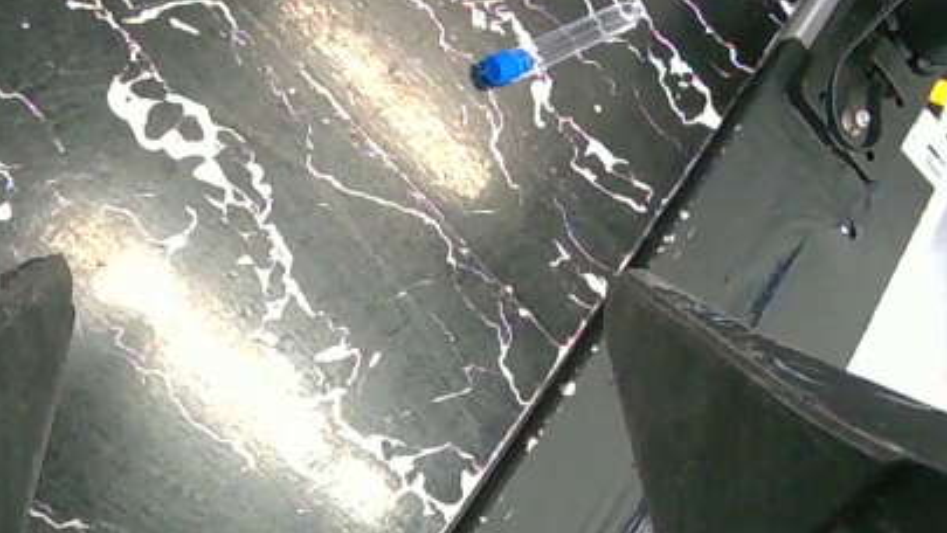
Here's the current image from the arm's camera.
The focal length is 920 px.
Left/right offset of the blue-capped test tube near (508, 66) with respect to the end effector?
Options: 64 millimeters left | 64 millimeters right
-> 64 millimeters right
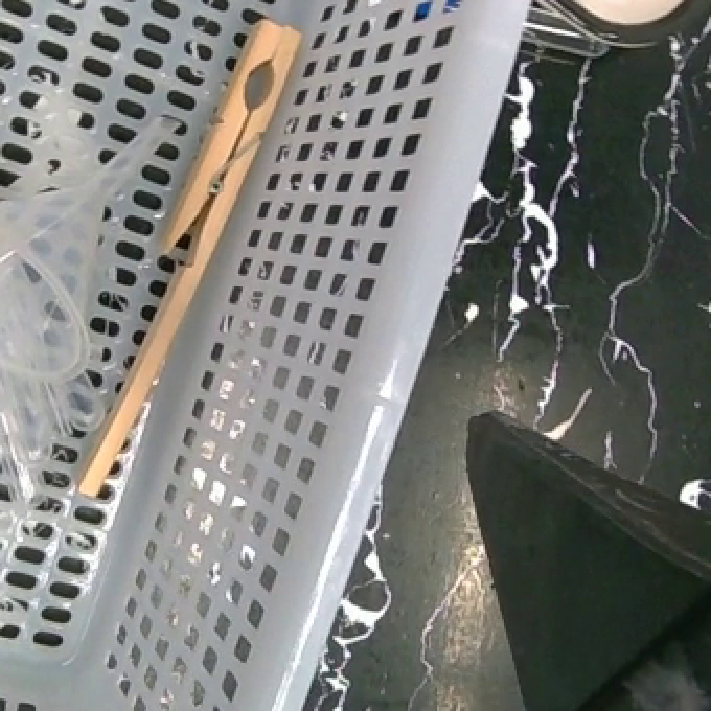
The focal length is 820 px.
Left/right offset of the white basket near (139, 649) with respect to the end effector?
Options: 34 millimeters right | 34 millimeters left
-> 34 millimeters left
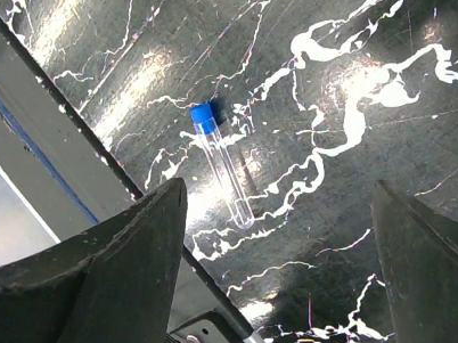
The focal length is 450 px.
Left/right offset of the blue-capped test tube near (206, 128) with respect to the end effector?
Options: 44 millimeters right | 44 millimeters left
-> 44 millimeters left
